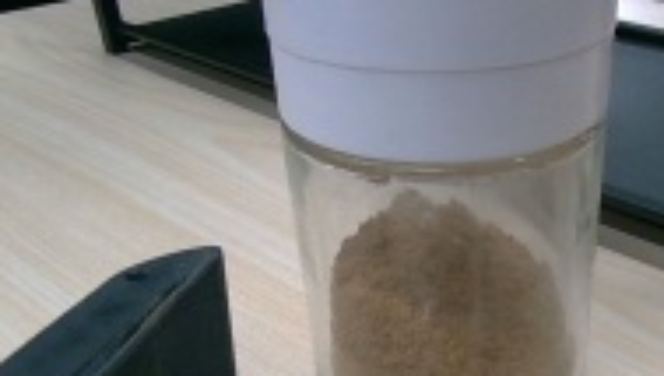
Ranking pixel (430, 128) and pixel (114, 100) by depth, the farther comes out as pixel (114, 100).
The distance from the camera to pixel (107, 29) exceeds that to pixel (324, 68) by 34 centimetres.
Looking through the camera, pixel (444, 202) is about 13 centimetres away.
The range from the camera to pixel (528, 96) is 12 centimetres.
